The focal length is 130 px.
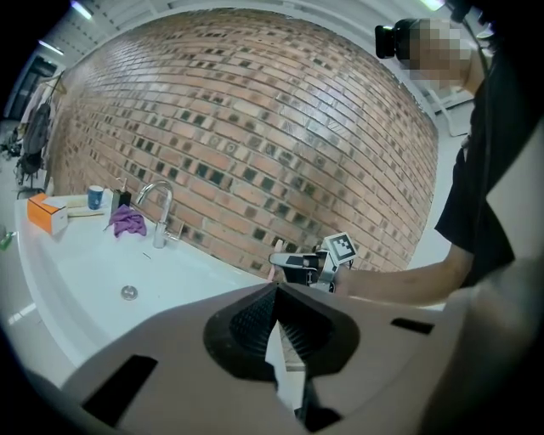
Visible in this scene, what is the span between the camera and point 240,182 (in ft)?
1.495

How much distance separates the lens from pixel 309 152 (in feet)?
1.514

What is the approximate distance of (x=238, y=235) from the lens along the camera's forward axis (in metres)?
0.485

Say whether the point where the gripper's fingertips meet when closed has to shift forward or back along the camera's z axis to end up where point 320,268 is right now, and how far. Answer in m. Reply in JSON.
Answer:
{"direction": "forward", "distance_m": 0.142}

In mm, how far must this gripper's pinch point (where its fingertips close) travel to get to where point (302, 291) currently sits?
23

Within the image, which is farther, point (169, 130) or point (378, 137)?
point (378, 137)

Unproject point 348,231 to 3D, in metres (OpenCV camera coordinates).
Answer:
(0.331, 0.056, 0.528)

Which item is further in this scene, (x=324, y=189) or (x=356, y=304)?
(x=324, y=189)

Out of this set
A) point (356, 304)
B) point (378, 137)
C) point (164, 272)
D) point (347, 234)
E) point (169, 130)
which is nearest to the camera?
point (356, 304)

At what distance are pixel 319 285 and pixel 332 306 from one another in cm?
21.2

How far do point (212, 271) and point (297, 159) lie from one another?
54.4 cm

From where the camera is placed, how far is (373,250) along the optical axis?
0.561 metres

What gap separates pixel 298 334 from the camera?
0.074 m

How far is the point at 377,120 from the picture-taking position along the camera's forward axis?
460mm

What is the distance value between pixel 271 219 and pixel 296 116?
432 millimetres

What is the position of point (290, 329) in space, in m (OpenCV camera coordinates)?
(0.013, 0.088, 0.083)

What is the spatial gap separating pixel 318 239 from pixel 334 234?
78mm

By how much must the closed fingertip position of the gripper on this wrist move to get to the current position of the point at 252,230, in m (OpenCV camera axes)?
(-0.090, -0.008, 0.377)

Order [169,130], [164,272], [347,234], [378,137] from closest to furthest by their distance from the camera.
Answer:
[347,234] → [164,272] → [169,130] → [378,137]

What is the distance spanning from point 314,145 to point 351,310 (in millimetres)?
542

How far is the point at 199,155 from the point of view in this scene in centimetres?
42.4

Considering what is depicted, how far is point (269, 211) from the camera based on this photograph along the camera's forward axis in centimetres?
48.2

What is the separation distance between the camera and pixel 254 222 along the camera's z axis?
19.00 inches

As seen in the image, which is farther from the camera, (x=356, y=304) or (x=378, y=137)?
(x=378, y=137)

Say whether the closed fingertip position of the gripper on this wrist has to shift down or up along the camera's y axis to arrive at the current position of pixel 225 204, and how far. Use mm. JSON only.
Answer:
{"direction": "up", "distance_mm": 109}

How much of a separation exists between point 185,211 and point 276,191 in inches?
14.55

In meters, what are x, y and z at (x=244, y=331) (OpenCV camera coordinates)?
(-0.019, 0.071, 0.064)
